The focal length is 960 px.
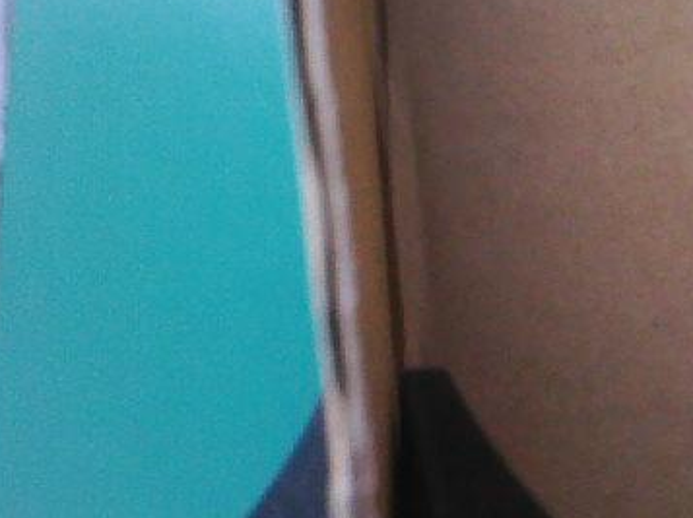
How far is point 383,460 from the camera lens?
0.100 metres

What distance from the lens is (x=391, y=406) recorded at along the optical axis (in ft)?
0.348

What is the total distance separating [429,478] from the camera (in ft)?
0.299

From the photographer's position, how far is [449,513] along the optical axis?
0.085 m

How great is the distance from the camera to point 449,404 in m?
0.106
